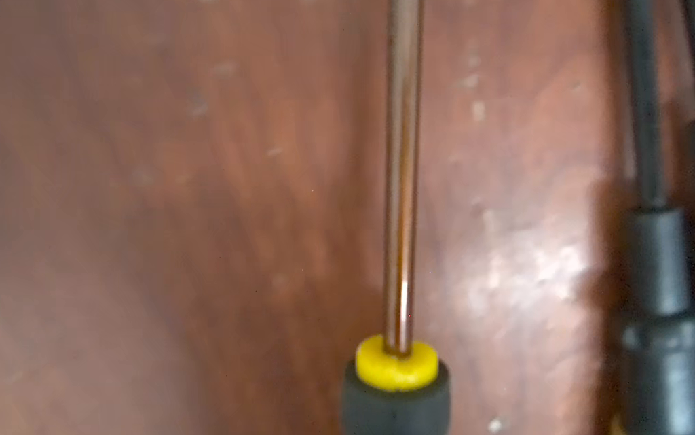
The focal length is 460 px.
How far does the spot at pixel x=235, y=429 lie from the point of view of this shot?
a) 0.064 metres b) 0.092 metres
b
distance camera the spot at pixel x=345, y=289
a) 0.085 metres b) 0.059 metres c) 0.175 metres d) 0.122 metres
a
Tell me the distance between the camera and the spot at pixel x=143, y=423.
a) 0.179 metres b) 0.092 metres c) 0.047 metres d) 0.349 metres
b
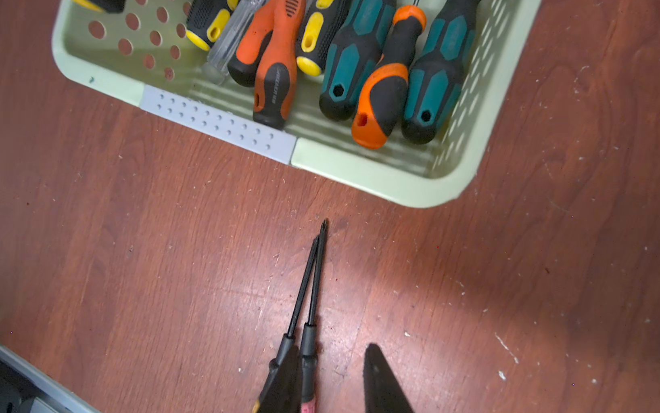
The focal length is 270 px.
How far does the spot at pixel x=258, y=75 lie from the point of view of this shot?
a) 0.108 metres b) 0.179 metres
b
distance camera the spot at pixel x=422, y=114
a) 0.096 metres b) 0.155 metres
b
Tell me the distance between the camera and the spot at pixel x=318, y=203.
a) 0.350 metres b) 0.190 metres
b
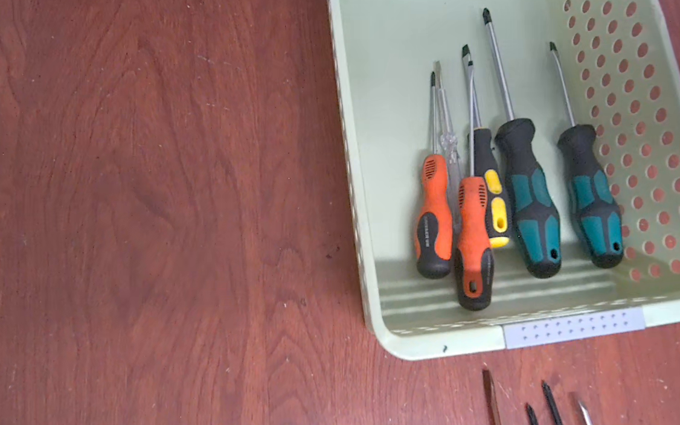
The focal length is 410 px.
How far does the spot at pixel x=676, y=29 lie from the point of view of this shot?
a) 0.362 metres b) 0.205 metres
a
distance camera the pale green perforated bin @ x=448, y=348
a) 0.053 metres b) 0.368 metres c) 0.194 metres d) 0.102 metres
c
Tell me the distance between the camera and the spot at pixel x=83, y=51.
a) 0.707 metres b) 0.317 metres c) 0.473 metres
b
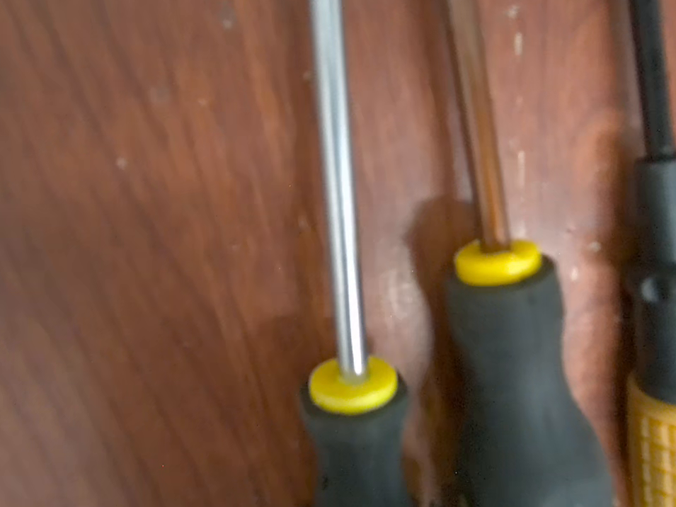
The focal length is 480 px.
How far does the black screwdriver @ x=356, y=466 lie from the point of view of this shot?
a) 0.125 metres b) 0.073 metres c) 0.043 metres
b
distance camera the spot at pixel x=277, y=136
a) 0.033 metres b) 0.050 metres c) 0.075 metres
c
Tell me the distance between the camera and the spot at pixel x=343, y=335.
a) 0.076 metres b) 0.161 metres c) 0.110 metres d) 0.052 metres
a
